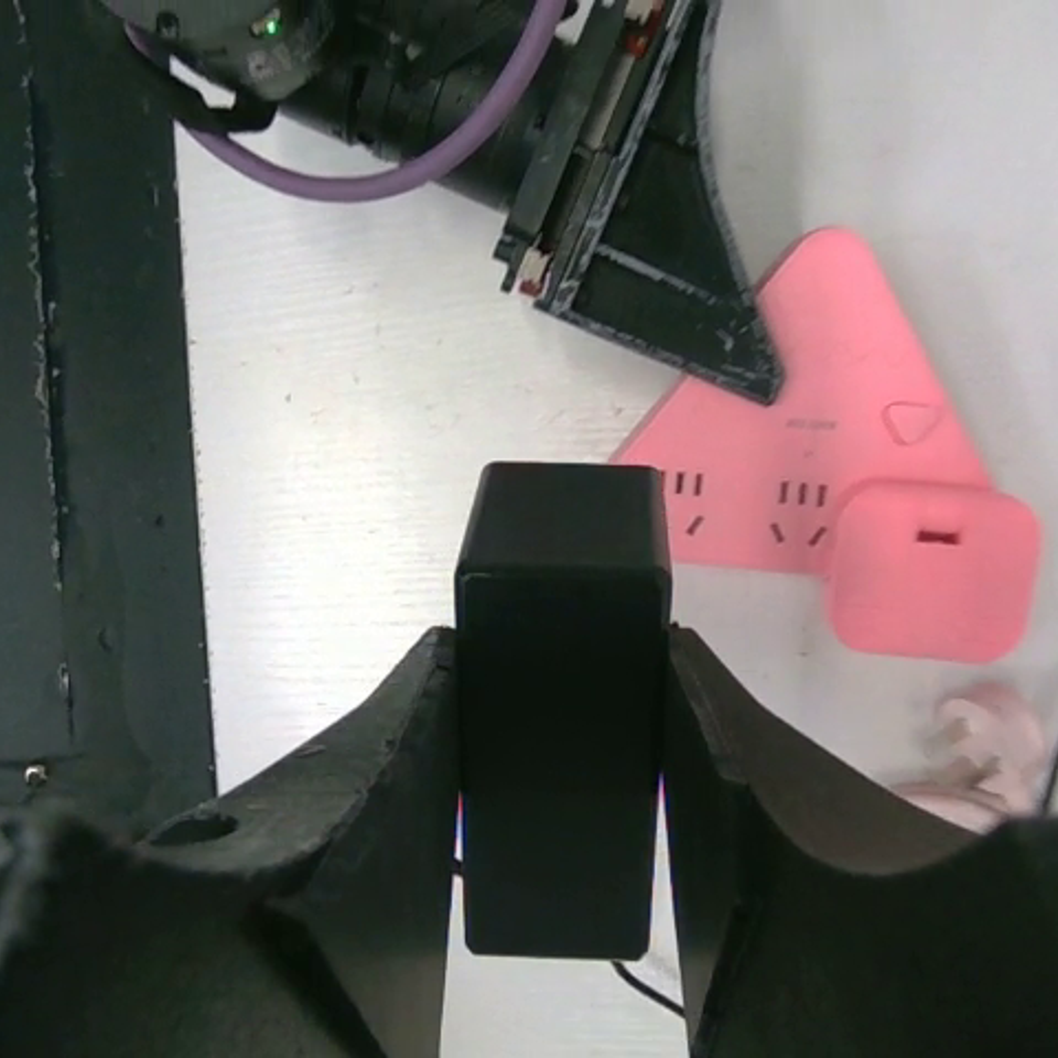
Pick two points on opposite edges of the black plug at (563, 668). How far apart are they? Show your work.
Real span ≈ 8.0 cm
Edge pixels: (563, 463), (563, 957)
Span in pixels = 957 - 463 = 494 px
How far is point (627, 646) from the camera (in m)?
0.135
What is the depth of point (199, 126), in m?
0.280
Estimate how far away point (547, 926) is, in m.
0.152
